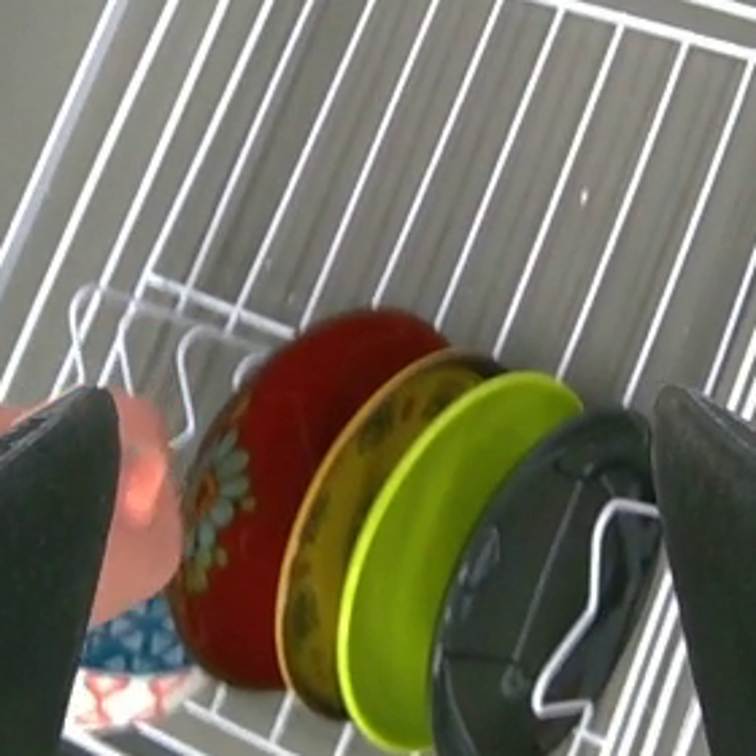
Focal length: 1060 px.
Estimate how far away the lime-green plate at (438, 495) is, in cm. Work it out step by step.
Physical span ≈ 13.5 cm
Edges: (357, 723), (514, 374)
Span in pixels = √((514 − 357)² + (723 − 374)²) = 383 px
Depth = focal length × physical span ÷ span in pixels = 1060 × 13.5 ÷ 383 = 37.4 cm
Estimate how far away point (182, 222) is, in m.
0.531
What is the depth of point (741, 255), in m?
0.478
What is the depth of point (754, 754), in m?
0.106
